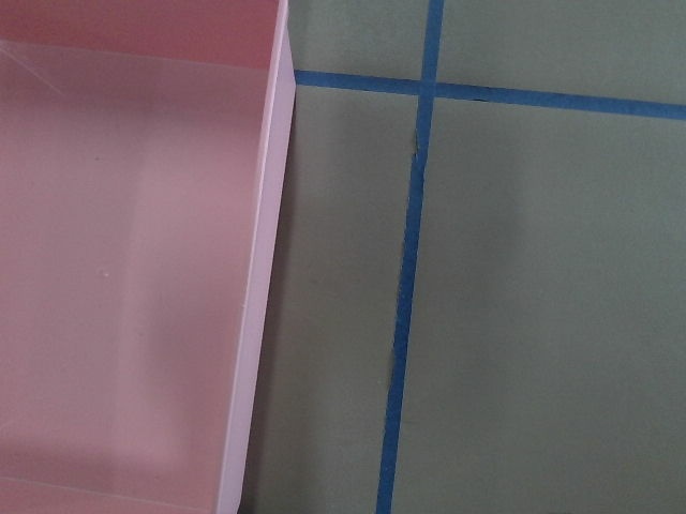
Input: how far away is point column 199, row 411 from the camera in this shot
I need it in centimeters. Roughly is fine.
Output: approximately 34 centimeters
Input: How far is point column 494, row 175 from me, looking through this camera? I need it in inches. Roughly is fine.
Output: approximately 13 inches
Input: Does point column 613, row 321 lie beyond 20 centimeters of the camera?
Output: yes
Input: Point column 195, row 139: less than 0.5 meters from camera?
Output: yes
